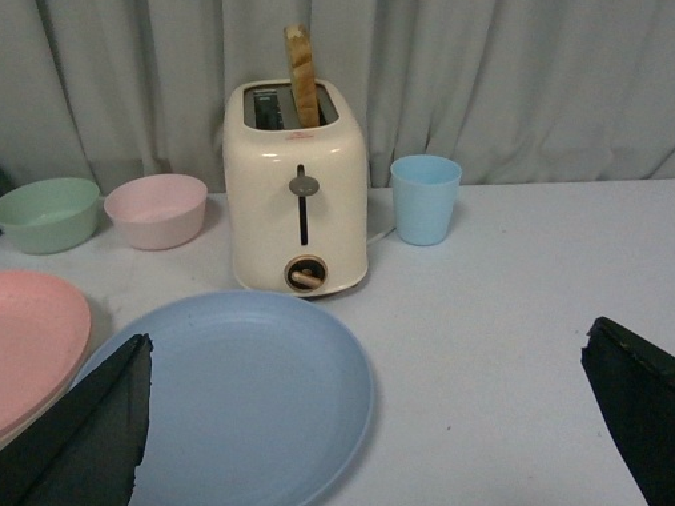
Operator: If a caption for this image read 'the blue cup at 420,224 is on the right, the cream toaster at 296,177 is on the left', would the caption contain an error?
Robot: no
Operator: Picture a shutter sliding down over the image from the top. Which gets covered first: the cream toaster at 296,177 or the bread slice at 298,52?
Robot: the bread slice
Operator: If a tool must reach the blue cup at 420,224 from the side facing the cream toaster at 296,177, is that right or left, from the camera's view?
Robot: left
